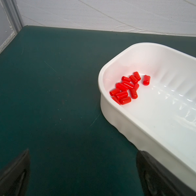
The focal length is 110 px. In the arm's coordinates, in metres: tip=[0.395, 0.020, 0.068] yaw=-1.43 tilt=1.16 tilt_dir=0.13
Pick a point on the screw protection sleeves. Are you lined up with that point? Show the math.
Screw protection sleeves: at (126, 88)
Going straight down, the gripper lands at: (84, 169)
Offset right in the image: about 0.082 m
Offset up in the image: about 0.123 m
Image right, in the arm's axes = (cos(yaw), sin(yaw)) = (cos(-1.43), sin(-1.43)) = (0.140, -0.990)
Image up, in the arm's axes = (-sin(yaw), cos(yaw)) = (0.990, 0.140)
Move = offset right * image right + offset up * image up = 0.082 * (0.140, -0.990) + 0.123 * (0.990, 0.140) = (0.133, -0.064) m
New position = tip + move = (0.395, 0.020) + (0.133, -0.064) = (0.528, -0.044) m
Distance to move = sqrt(0.133^2 + (-0.064)^2) = 0.148 m
Lined up (within 0.02 m)? 0.148 >= 0.02, so no
